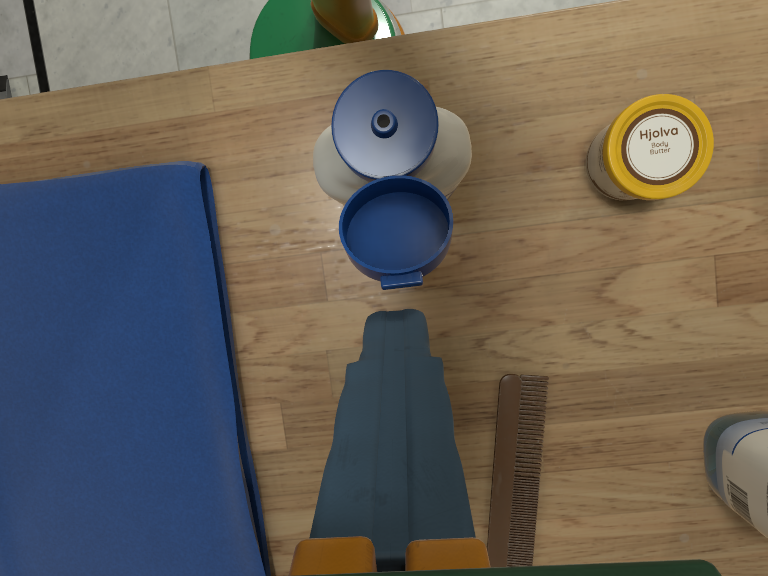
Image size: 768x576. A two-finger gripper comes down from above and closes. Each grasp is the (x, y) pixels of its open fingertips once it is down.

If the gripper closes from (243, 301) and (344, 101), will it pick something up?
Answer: No

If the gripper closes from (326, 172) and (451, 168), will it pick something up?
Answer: Yes

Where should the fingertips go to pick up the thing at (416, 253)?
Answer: [[320, 192], [468, 176]]

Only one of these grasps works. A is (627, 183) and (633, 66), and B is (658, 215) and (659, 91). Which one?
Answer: B

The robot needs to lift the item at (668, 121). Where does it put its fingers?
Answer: [[616, 98], [656, 212]]

